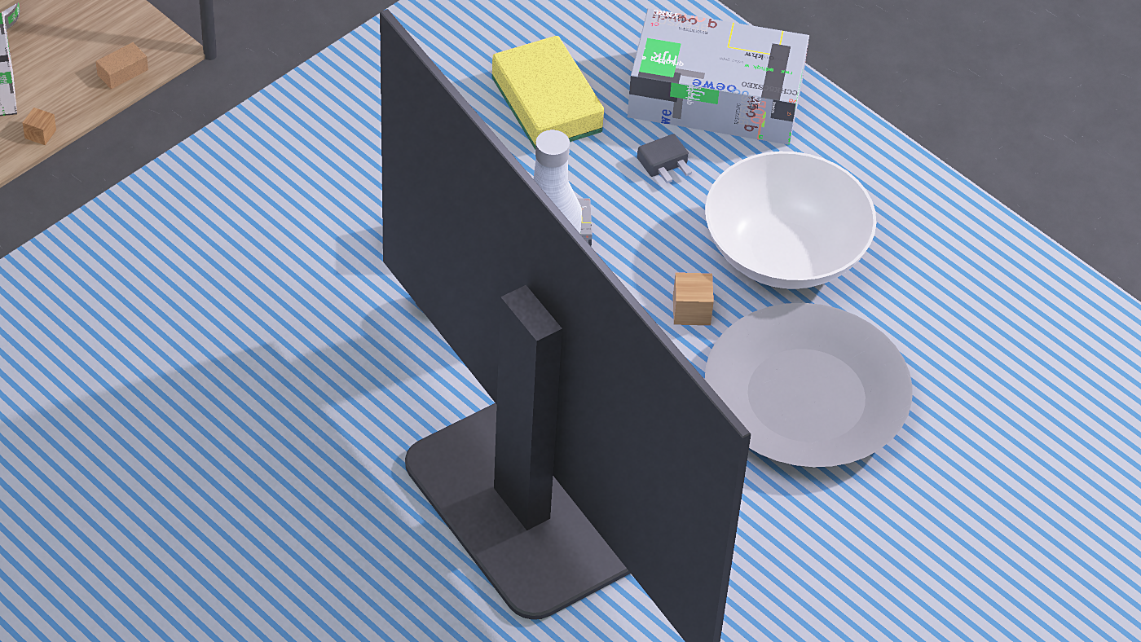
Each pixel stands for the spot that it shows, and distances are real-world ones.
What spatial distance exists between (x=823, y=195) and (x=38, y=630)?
0.87 m

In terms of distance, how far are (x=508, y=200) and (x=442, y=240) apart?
0.596 feet

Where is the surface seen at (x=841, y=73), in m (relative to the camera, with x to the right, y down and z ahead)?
(0.380, -0.347, 4.067)

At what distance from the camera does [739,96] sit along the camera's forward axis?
287.0 cm

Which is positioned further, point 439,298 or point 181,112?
point 181,112

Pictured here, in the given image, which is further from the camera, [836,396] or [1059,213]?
[1059,213]

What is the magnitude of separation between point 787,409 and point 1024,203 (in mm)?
1324

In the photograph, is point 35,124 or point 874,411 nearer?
point 874,411

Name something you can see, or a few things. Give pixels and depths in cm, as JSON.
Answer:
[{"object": "box", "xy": [717, 76], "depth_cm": 288.0}, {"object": "cube", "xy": [693, 299], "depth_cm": 273.1}]

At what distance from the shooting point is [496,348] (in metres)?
2.54

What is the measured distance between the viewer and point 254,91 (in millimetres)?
3998

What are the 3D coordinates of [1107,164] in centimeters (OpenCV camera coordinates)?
(73.6, -21.5, 397.9)

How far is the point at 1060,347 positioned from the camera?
275.8 cm

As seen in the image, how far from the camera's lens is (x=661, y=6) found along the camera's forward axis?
3027mm

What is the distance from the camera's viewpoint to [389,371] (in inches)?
106.54

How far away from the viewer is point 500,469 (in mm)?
2580

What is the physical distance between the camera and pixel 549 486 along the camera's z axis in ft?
8.38

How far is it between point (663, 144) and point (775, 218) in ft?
0.45
